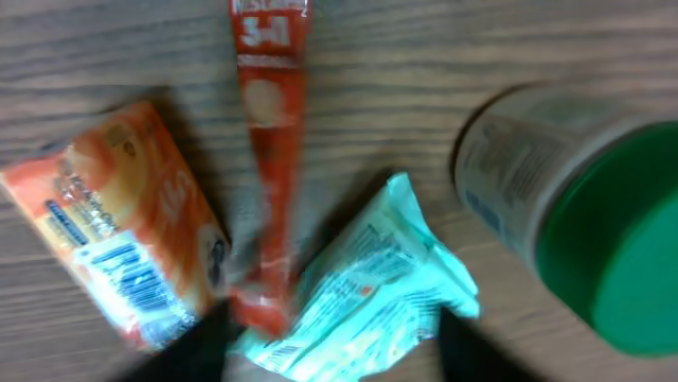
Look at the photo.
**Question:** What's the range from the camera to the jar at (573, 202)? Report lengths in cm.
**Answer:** ~9.9 centimetres

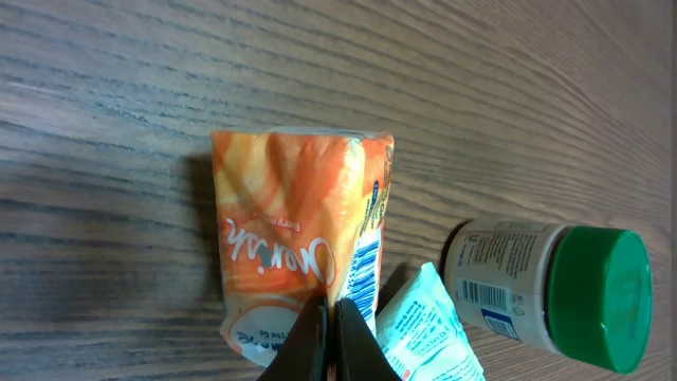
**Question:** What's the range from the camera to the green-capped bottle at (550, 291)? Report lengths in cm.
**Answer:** ~15.8 centimetres

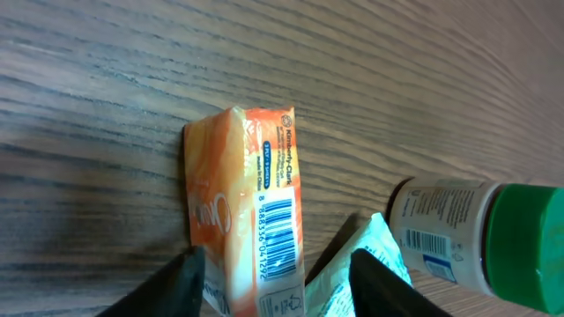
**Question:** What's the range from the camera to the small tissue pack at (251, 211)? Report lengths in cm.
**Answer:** ~8.5 centimetres

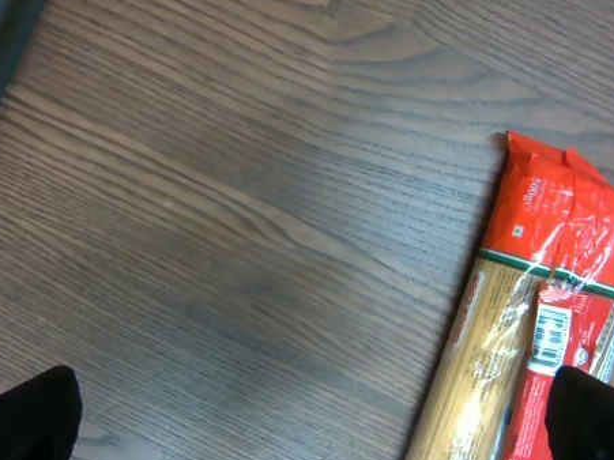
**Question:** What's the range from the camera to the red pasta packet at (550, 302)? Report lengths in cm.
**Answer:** ~21.2 centimetres

